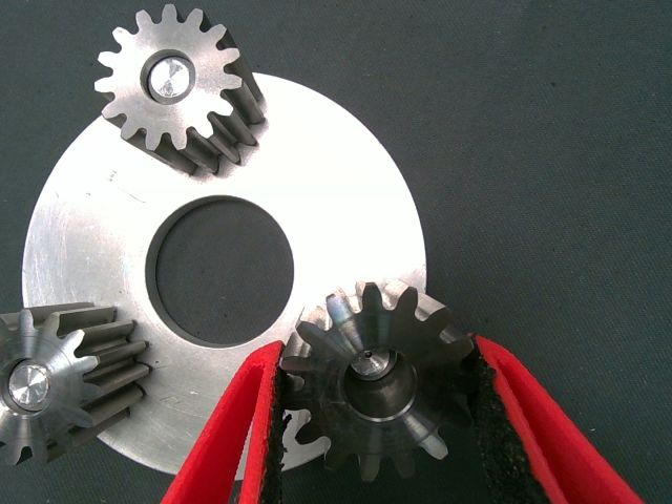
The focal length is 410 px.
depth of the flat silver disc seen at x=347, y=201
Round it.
0.13 m from the camera.
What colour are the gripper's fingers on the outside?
They are bright red.
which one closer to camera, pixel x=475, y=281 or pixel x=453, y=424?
Pixel x=453, y=424 sits closer.
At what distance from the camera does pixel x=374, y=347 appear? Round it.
Roughly 0.08 m.
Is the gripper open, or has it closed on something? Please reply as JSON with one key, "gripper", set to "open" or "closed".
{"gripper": "closed"}
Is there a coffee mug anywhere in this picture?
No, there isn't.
